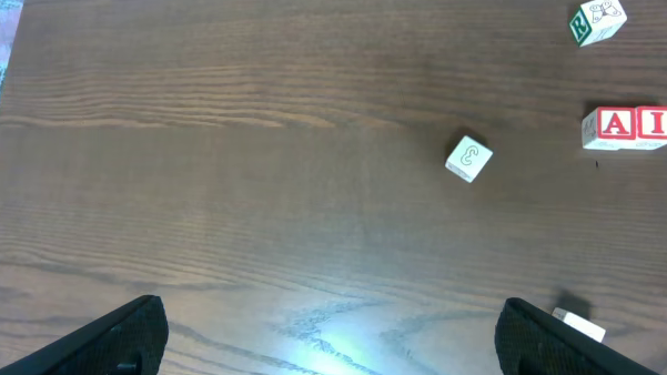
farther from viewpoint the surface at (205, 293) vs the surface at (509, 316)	the surface at (205, 293)
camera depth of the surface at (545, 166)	35 centimetres
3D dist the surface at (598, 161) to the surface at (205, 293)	42 centimetres
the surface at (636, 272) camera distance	32 centimetres
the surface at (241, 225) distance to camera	40 centimetres
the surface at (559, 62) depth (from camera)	37 centimetres
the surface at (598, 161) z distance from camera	34 centimetres
